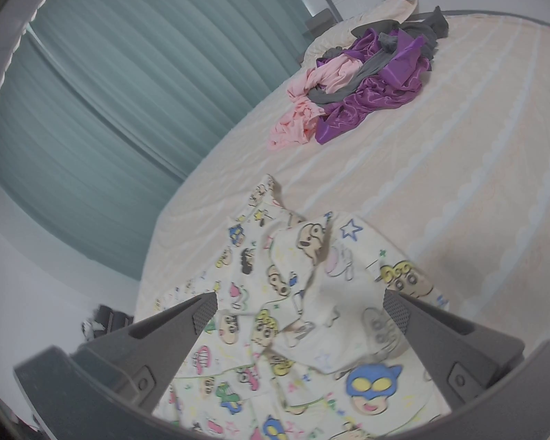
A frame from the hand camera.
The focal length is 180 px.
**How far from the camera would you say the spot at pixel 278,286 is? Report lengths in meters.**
About 0.225 m from the camera.

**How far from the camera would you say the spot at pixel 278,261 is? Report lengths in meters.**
About 0.228 m from the camera.

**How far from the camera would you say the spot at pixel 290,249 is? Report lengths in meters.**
About 0.215 m from the camera.

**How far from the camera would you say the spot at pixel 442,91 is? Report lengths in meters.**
About 0.179 m from the camera.

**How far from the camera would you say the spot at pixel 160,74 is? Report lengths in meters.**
About 0.940 m from the camera.

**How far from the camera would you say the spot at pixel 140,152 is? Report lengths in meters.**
About 1.233 m from the camera.

